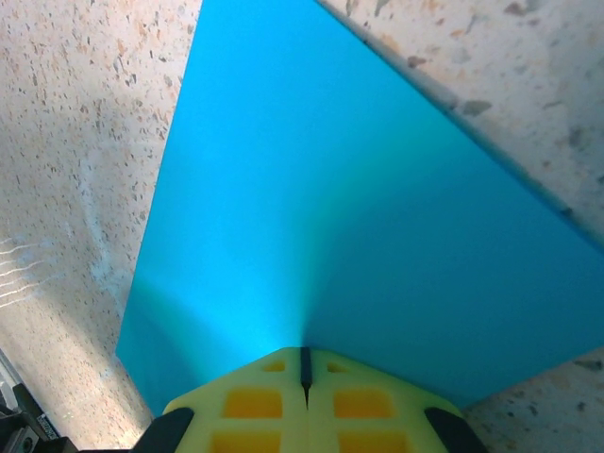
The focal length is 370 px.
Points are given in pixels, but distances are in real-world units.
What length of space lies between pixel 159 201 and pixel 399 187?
0.268 ft

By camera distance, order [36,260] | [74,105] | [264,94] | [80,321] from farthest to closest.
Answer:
1. [36,260]
2. [80,321]
3. [74,105]
4. [264,94]

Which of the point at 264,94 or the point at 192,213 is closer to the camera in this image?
the point at 264,94

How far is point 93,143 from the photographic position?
0.14 meters

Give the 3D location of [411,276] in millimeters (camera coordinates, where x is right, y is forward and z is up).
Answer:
(21, 73, -9)

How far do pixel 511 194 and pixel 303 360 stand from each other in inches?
2.10

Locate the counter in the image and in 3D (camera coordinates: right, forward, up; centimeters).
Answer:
(75, 142), at (-9.1, 14.6, 3.5)

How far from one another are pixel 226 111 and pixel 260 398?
0.06 meters

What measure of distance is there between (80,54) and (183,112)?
0.191 ft

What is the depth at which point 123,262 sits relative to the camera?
0.496 feet

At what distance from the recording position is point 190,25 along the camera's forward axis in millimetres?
86

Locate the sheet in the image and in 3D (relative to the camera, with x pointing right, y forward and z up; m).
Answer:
(358, 217), at (0.011, 0.076, 0.003)

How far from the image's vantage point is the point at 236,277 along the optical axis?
0.10m

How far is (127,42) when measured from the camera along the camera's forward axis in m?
0.10

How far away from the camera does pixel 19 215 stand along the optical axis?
23.5cm

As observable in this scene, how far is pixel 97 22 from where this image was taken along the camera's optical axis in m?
0.11

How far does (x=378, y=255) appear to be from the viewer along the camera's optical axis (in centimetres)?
7.6

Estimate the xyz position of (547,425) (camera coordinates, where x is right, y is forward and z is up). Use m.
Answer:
(0.040, 0.061, -0.032)

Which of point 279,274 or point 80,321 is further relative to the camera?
point 80,321
